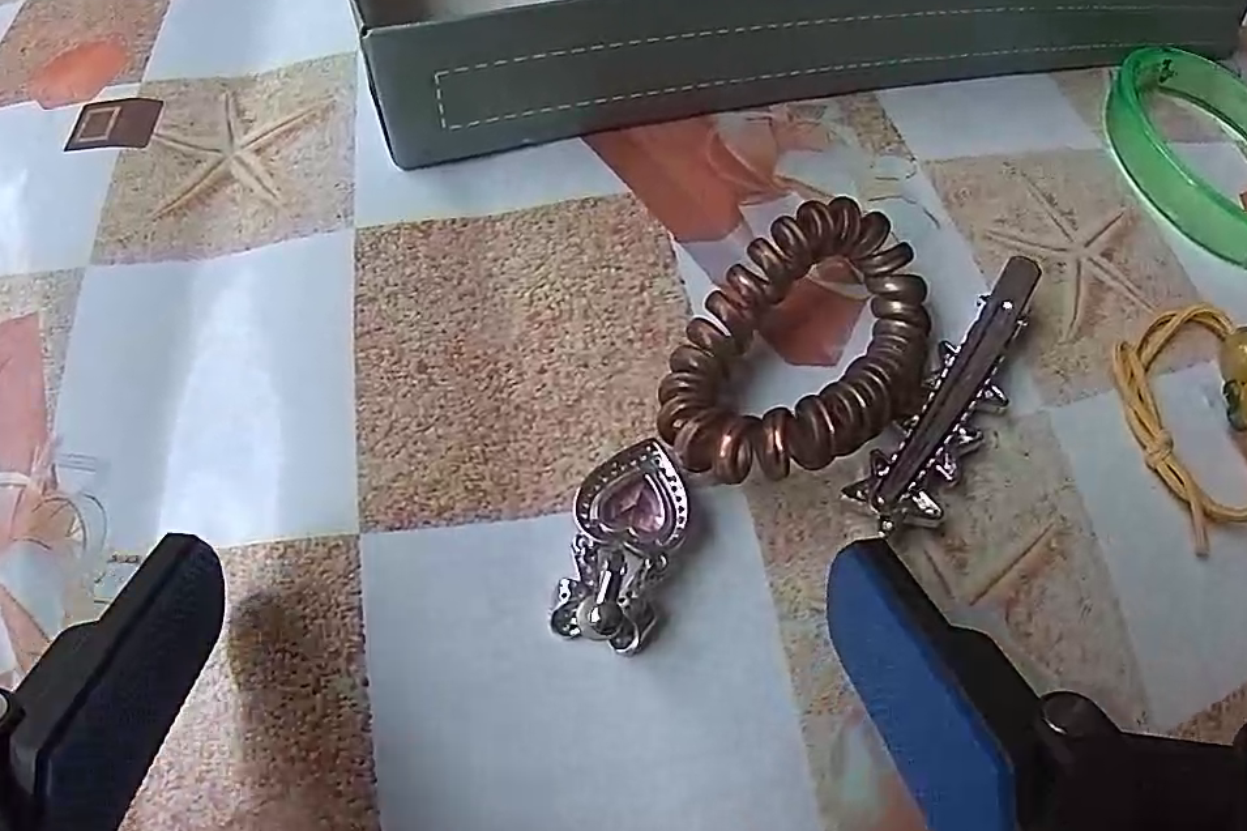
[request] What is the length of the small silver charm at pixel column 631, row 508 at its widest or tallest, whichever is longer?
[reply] 32 mm
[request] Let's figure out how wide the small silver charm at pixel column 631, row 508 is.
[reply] 15 mm
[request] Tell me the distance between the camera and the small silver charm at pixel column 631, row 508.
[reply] 119 mm
